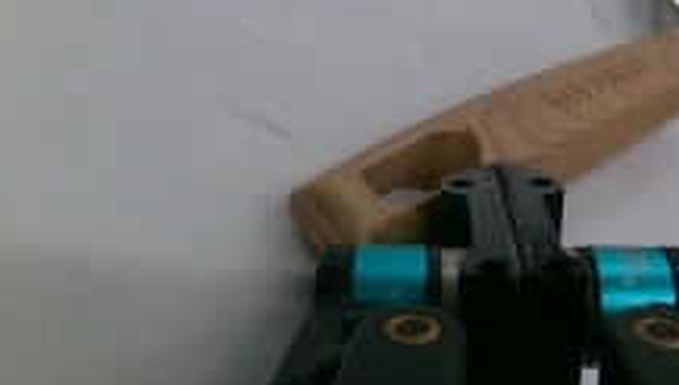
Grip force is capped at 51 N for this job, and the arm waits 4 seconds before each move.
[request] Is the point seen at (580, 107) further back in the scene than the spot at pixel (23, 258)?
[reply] yes
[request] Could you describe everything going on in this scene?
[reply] A wooden handle with a cut-out slot near its end and some engraved lettering lies on a plain, pale grey surface. In front of it, at the bottom of the view, is a black gripper with shiny teal cylindrical parts and brass-colored rings. The picture is somewhat blurry, and the left side is mostly empty.
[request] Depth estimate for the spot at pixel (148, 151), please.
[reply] approximately 0.102 m
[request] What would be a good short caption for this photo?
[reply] A robot gripper near an engraved wooden handle.
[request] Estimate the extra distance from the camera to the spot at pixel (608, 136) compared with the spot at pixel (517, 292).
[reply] approximately 0.053 m
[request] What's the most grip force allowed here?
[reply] 51 N
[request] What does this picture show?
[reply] It shows a black and teal robotic gripper in front of a wooden handle that rests on a light grey surface.
